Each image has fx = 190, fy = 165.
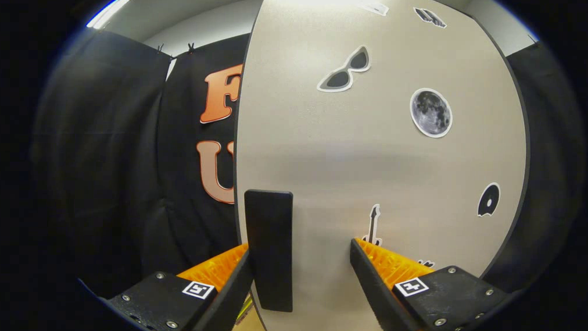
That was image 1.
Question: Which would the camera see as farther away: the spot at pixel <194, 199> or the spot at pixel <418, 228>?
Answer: spot at pixel <194, 199>

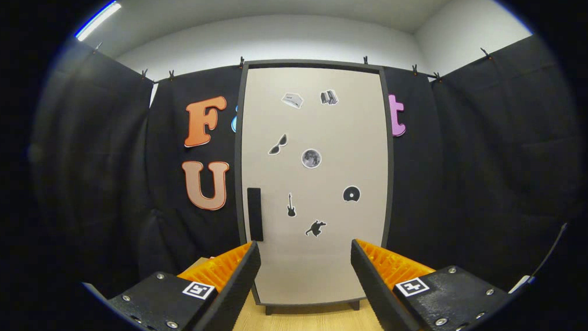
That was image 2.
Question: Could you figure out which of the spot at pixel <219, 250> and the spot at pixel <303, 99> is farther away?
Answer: spot at pixel <219, 250>

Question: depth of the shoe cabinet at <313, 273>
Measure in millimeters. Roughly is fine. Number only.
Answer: 348

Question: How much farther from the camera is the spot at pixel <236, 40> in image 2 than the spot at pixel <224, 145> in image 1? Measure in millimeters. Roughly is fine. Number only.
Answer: 300

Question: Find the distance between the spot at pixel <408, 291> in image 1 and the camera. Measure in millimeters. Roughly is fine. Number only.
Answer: 56

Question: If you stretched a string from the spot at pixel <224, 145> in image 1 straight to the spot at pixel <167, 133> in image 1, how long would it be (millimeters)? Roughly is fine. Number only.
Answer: 387

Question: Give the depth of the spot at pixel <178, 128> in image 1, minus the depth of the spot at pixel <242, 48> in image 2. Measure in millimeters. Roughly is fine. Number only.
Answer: -233

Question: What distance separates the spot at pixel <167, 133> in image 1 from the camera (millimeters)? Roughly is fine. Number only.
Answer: 808

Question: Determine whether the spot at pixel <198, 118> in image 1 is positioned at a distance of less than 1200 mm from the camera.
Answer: yes

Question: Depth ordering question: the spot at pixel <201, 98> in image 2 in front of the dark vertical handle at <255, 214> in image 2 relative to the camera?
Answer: no

